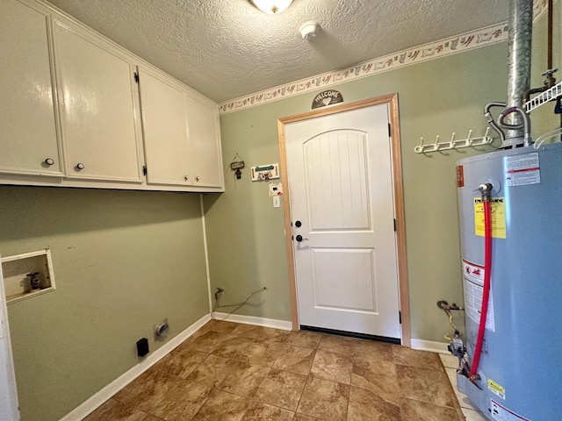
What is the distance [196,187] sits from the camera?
2.01m

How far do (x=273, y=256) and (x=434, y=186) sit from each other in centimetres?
152

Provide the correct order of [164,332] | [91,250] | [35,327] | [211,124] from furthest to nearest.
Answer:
[211,124] → [164,332] → [91,250] → [35,327]

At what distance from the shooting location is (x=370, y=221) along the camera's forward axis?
6.10ft

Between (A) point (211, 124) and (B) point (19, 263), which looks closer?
(B) point (19, 263)

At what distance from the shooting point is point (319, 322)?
2074 mm

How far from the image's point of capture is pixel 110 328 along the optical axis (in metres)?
1.53

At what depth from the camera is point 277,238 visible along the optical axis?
218 cm

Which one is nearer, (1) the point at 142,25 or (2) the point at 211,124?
(1) the point at 142,25

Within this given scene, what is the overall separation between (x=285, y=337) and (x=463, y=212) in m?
1.75

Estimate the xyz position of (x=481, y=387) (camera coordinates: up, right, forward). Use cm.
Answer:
(-94, 107, 115)

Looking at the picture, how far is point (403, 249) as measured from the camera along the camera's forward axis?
5.78 ft

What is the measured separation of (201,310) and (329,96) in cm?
250

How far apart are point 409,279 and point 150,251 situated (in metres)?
2.18

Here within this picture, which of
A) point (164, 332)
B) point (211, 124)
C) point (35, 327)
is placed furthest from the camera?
point (211, 124)

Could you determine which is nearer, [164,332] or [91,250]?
[91,250]

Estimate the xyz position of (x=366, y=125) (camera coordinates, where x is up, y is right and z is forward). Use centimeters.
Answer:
(71, 72, 182)

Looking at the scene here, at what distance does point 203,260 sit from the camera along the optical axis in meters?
2.42

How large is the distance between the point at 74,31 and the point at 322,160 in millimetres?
1781

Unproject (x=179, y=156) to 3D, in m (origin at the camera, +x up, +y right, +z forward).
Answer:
(0.45, -0.85, 1.83)

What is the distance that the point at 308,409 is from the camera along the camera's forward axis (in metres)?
1.30

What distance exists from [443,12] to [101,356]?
3.13m

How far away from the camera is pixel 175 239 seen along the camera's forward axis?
2102 millimetres
